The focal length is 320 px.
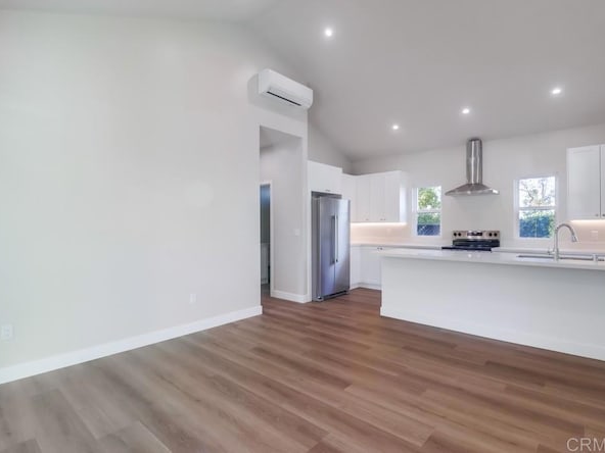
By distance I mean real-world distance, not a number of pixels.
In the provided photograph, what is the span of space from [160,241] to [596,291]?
459 cm

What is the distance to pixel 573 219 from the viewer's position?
4.90 metres

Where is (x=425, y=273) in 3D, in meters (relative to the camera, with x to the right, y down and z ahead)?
(1.63, 0.63, 4.27)

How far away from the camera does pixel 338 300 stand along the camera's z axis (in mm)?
5627

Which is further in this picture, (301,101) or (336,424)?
(301,101)

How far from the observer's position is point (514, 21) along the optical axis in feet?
11.9

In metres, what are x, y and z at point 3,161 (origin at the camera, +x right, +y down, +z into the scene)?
(-2.57, -0.56, 2.79)

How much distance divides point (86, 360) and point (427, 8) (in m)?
5.29

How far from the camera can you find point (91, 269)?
10.6 feet

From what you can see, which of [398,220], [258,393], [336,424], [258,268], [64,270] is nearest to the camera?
[336,424]

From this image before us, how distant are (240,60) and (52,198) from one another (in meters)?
2.93

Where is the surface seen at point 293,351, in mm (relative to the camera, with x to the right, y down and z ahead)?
(-90, 1302, 3368)

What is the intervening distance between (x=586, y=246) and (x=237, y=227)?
17.4 feet

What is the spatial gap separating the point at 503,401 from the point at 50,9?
5030 mm

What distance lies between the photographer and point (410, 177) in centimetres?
679

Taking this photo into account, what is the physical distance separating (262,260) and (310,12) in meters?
4.65

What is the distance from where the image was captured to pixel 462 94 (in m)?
4.86

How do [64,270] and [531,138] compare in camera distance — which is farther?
[531,138]

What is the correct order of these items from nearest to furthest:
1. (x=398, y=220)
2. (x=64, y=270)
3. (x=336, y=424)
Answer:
(x=336, y=424) → (x=64, y=270) → (x=398, y=220)

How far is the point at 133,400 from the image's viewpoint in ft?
8.10

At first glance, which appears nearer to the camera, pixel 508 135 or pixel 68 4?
pixel 68 4

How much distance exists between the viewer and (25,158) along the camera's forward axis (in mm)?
2893

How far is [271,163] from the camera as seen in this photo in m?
5.84
